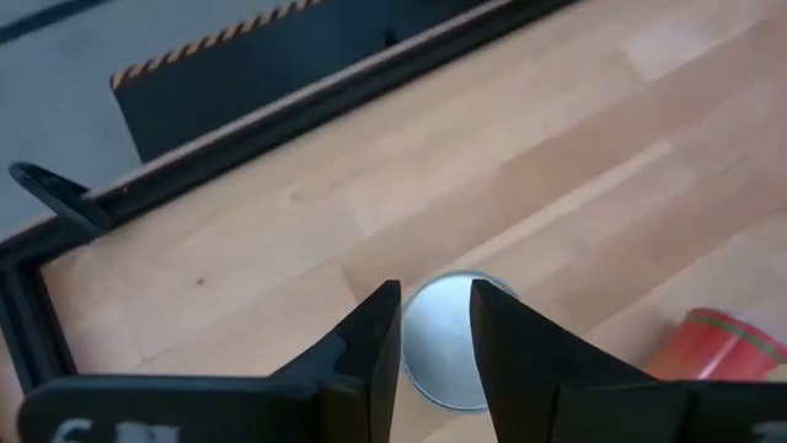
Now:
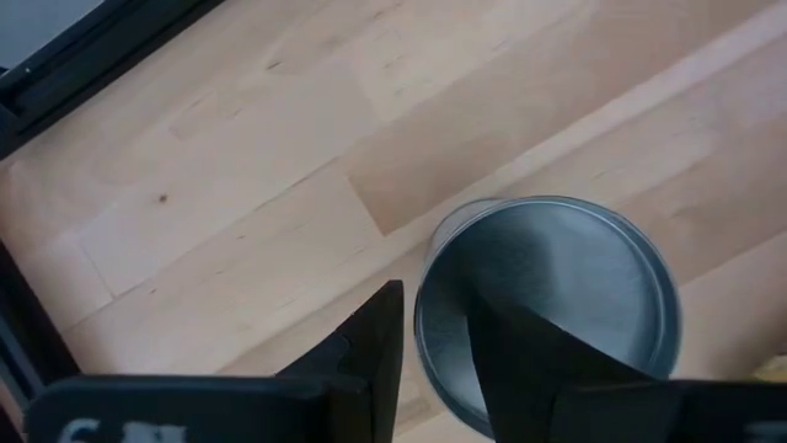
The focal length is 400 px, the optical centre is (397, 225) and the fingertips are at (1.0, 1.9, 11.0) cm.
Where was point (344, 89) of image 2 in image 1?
[341, 213]
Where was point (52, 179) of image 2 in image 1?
[113, 264]
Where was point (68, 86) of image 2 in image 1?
[147, 200]
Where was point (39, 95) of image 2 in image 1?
[127, 205]
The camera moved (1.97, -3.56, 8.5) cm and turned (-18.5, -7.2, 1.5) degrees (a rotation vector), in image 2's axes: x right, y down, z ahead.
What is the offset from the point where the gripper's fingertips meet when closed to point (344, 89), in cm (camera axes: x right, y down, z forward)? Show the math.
Same point in image 1: (341, 213)
Lens distortion: small
Without the rotation = (341, 213) rotated by (18.5, 7.2, -1.5) degrees = (388, 79)
Disparity in x = 388 - 344 = 44 px
Pixels from centre = 388 - 397 = -9 px
Depth = (focal length × move right - pixels from centre × move ahead) / disparity = (400 × 1.97 - (-9) × 8.5) / 44 = (788 - (-76.5)) / 44 = 864.5 / 44 = 19.6 cm
Right of the camera = (x - centre x) × depth / focal length = (344 - 397) × 19.6 / 400 = -2.6 cm
Down from the camera = (y - centre y) × depth / focal length = (89 - 225) × 19.6 / 400 = -6.7 cm
From the fingertips = (right, down, depth) - fingertips = (-2.6, -6.7, 19.6) - (1.0, 1.9, 11.0) = (-3.6, -8.6, 8.6) cm
Would the fingertips close on that exact spot? no
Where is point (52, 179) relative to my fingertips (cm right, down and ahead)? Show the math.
Same point in image 1: (113, 264)
Lens distortion: small
Without the rotation = (113, 264) rotated by (18.5, 7.2, -1.5) degrees = (178, 141)
Disparity in x = 178 - 52 = 126 px
Pixels from centre = 178 - 397 = -219 px
Depth = (focal length × move right - pixels from centre × move ahead) / disparity = (400 × 1.97 - (-219) × 8.5) / 126 = (788 - (-1861.5)) / 126 = 2649.5 / 126 = 21.0 cm
Right of the camera ≈ -18.4 cm
Down from the camera ≈ -2.5 cm
From the fingertips = (right, down, depth) - fingertips = (-18.4, -2.5, 21.0) - (1.0, 1.9, 11.0) = (-19.4, -4.4, 10.0) cm
Would the fingertips close on that exact spot? no
